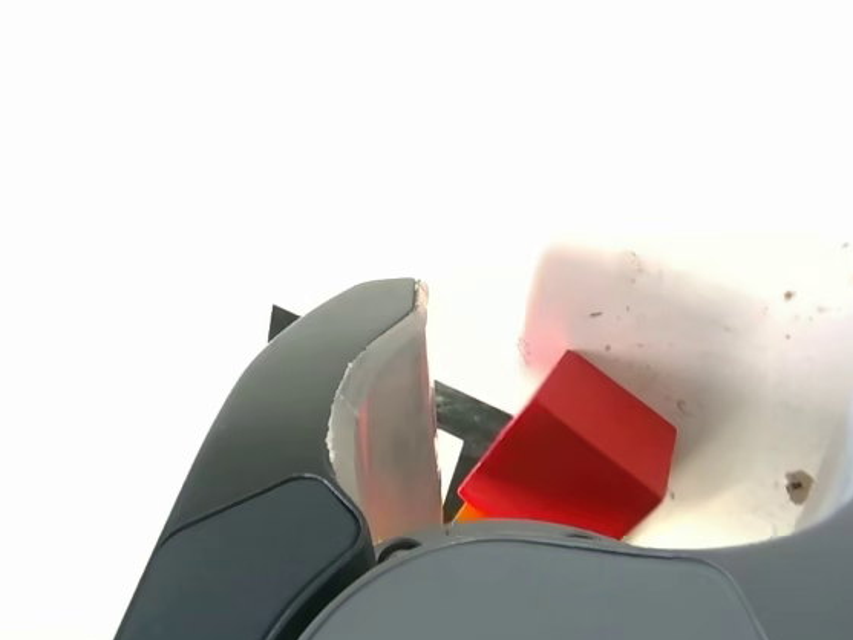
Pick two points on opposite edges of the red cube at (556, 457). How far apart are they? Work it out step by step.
True span: about 4.0 cm
Opposite edges: (509, 422), (640, 521)
Span in the image = sqrt((640 - 509)^2 + (521 - 422)^2) = 164 px
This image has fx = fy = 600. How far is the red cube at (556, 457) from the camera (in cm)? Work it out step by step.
Depth = focal length * true span / span in the image = 600 * 4.0 / 164 = 14.6 cm
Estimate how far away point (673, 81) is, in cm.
15.0
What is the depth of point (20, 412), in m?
0.347
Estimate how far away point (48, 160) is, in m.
0.267
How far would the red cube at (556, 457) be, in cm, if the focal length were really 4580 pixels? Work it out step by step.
Depth = focal length * true span / span in the image = 4580 * 4.0 / 164 = 111.7 cm
